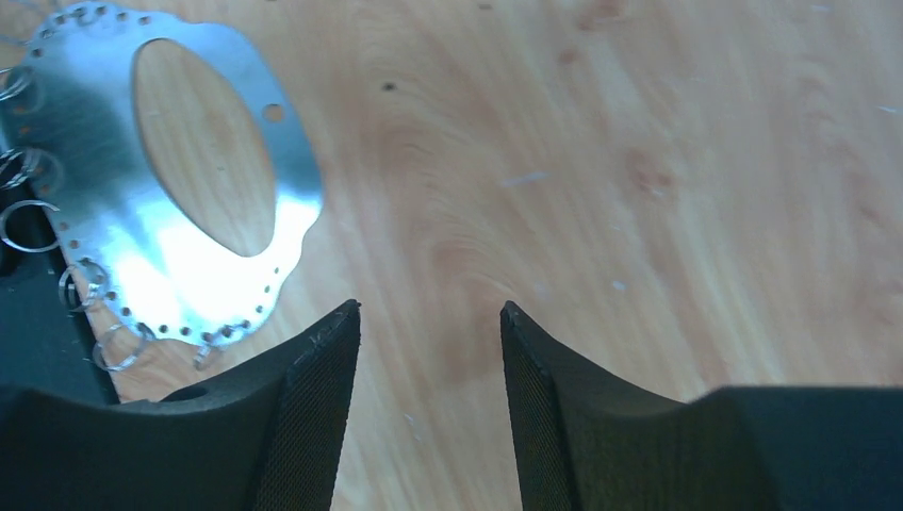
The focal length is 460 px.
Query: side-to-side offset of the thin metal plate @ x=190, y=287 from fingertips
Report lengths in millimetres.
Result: left: 113 mm
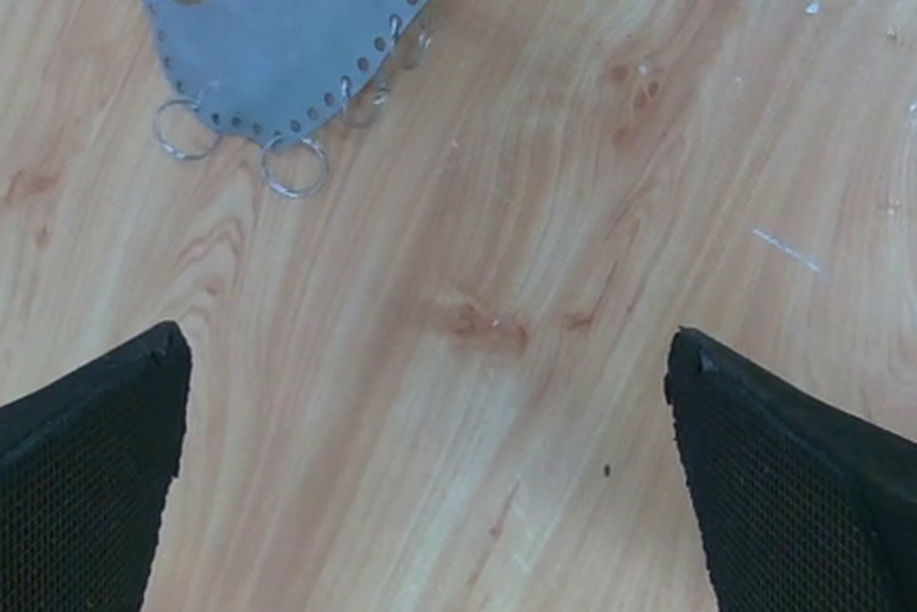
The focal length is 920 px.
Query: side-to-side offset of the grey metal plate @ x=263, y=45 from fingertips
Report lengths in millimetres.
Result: left: 54 mm
